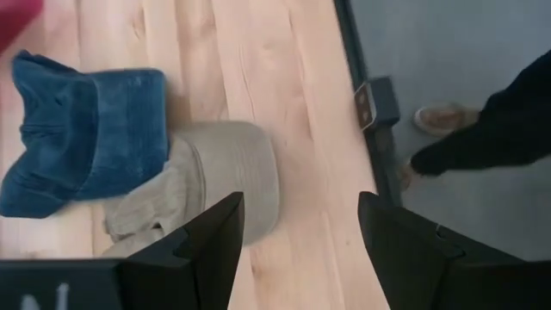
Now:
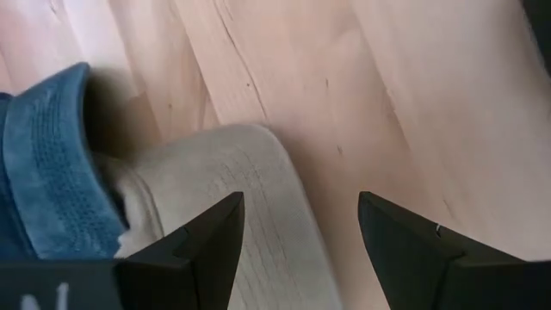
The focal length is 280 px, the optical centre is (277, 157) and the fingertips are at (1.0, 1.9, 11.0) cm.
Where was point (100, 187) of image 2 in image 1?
[165, 133]
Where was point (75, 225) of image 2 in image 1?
[136, 152]
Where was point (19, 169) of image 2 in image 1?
[110, 113]
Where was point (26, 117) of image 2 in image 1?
[121, 87]
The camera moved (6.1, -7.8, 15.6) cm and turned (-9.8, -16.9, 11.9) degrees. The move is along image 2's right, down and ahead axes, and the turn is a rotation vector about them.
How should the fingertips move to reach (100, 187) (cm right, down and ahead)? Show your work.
Same point in image 1: (165, 133)
Lens distortion: small
Corrected for the turn = (165, 133) rotated by (9.8, 16.9, -11.9) degrees = (244, 102)
Parallax in x = 244 - 100 = 144 px
Pixels from centre = 244 - 277 = -33 px
Depth = (focal length * move right - pixels from centre * move ahead) / parallax = (280 * 6.1 - (-33) * 15.6) / 144 = (1708 - (-514.8)) / 144 = 2222.8 / 144 = 15.4 cm
Right of the camera ~ -9.9 cm
Down from the camera ~ 1.7 cm
Offset = (right, down, depth) - fingertips = (-9.9, 1.7, 15.4) - (1.0, 1.9, 11.0) = (-10.9, -0.2, 4.4) cm
Between the fingers? no
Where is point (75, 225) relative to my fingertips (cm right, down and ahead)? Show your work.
Same point in image 1: (136, 152)
Lens distortion: small
Corrected for the turn = (136, 152) rotated by (9.8, 16.9, -11.9) degrees = (224, 125)
Parallax in x = 224 - 75 = 149 px
Pixels from centre = 224 - 277 = -53 px
Depth = (focal length * move right - pixels from centre * move ahead) / parallax = (280 * 6.1 - (-53) * 15.6) / 149 = (1708 - (-826.8)) / 149 = 2534.8 / 149 = 17.0 cm
Right of the camera ~ -12.5 cm
Down from the camera ~ 4.2 cm
Offset = (right, down, depth) - fingertips = (-12.5, 4.2, 17.0) - (1.0, 1.9, 11.0) = (-13.5, 2.3, 6.0) cm
Between the fingers? no
